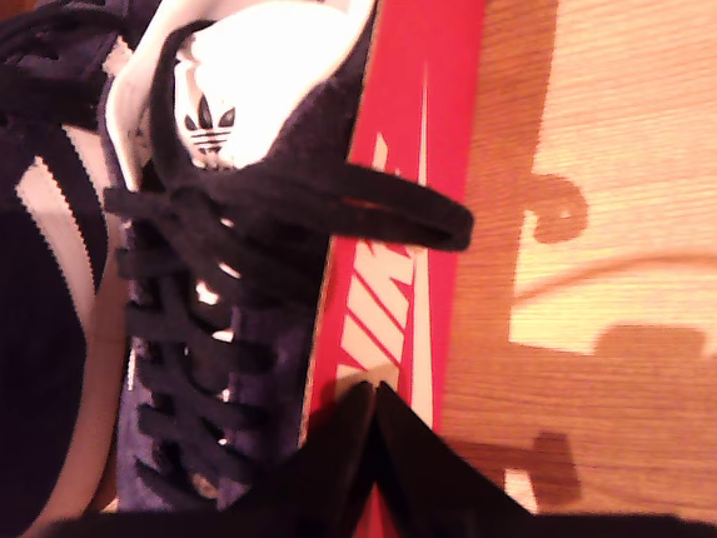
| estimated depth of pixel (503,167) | 8 inches |
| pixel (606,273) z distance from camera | 7 inches |
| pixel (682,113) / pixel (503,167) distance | 2 inches |
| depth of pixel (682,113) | 7 inches |
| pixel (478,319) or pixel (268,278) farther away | pixel (478,319) |
